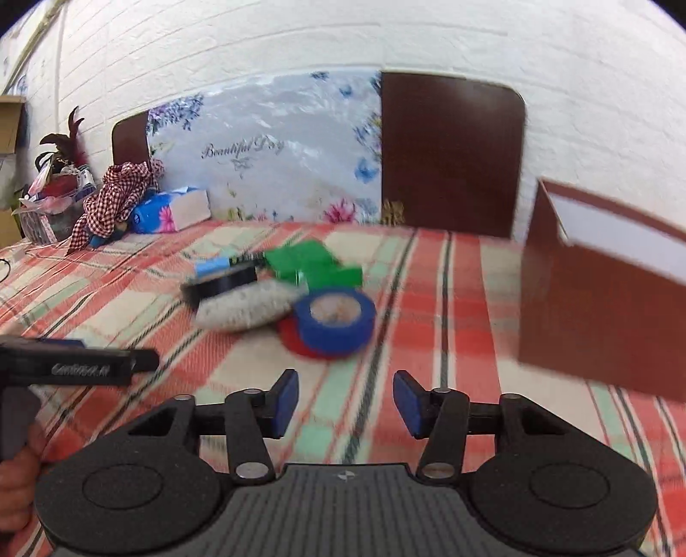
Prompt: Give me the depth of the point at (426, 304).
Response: ~281 mm.

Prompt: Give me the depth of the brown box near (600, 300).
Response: ~153 mm.

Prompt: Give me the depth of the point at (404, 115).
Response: ~387 mm.

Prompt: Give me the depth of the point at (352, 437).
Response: ~166 mm.

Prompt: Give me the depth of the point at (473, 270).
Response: ~329 mm.

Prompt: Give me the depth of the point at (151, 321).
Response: ~256 mm.

